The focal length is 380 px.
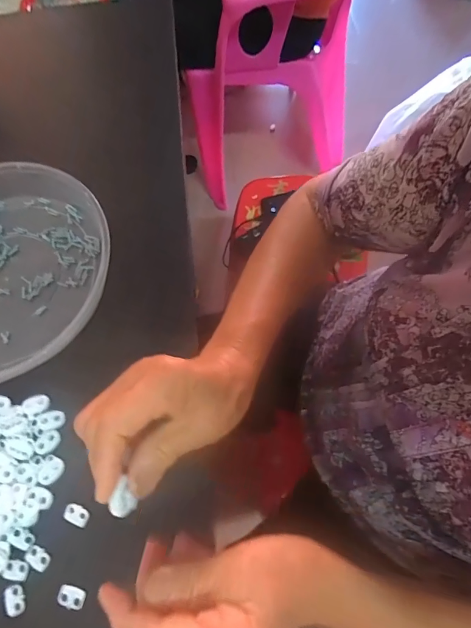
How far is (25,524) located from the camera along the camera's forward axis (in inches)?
11.69

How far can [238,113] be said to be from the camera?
1470mm

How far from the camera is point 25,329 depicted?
37.8 centimetres

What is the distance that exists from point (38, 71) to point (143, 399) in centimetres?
64.8

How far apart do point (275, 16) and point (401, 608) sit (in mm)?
1033

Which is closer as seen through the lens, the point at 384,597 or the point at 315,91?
the point at 384,597

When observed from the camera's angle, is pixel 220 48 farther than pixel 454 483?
Yes

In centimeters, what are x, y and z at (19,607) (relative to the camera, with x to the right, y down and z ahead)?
(-16.0, 21.8, 27.8)

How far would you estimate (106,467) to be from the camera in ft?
0.683

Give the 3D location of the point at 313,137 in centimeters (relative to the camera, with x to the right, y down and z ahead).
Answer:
(27.1, -61.4, 134.1)

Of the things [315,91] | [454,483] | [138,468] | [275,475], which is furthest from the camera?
[315,91]

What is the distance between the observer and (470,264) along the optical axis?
234mm

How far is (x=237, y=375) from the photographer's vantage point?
0.256m

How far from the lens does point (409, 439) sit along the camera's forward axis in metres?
0.285

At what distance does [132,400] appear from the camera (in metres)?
0.208

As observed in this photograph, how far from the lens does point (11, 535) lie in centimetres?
29.3

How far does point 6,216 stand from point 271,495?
28.42 inches

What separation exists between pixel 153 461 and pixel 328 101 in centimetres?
127.7

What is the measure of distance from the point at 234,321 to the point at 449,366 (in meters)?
0.150

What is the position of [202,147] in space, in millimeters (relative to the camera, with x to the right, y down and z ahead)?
(-102, -517, 1195)

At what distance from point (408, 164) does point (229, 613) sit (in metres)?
0.283

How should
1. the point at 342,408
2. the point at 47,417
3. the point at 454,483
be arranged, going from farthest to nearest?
1. the point at 342,408
2. the point at 47,417
3. the point at 454,483

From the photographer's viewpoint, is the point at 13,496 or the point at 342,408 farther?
the point at 342,408
